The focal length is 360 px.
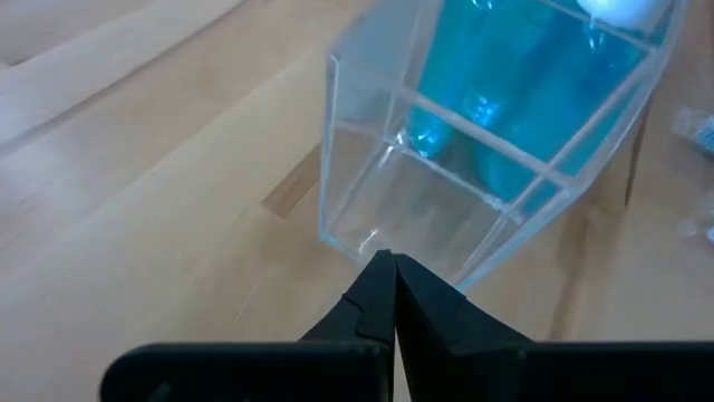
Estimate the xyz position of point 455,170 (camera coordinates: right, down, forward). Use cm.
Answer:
(4.2, -1.5, 16.0)

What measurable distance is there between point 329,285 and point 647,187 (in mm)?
166

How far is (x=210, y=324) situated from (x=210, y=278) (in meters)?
0.02

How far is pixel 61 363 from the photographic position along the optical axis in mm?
104

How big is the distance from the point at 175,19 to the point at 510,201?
19.6 centimetres

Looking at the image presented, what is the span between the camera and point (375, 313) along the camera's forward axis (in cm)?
6.9

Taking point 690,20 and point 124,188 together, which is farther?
point 690,20

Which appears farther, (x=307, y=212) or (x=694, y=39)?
(x=694, y=39)

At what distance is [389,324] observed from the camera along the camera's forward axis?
65 millimetres

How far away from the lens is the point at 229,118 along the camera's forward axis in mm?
162

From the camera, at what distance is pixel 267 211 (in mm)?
141

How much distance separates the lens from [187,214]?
13.5 cm

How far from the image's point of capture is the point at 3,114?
146 mm

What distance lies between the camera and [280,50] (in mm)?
192

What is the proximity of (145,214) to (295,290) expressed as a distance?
0.06 meters

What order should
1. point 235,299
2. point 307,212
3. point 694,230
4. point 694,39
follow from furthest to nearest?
point 694,39, point 694,230, point 307,212, point 235,299

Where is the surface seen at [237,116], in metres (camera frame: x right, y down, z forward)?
(-0.056, -0.040, 0.164)

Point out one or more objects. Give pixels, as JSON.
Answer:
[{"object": "toothbrushing station", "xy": [491, 144]}]
